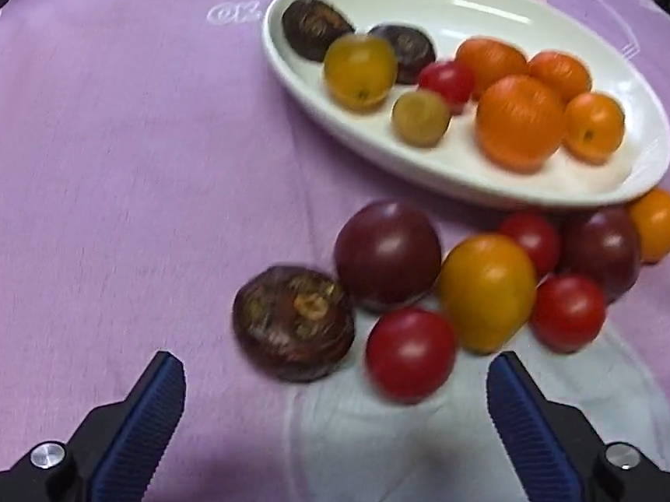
Q: For someone looking through this camera's viewfinder, is the white plate at (451, 7) on their left or right?
A: Right
Q: If the camera turned toward the white plate at (451, 7) and badly overshot, from which edge of the view would the white plate at (451, 7) leave, left or right?
A: Left
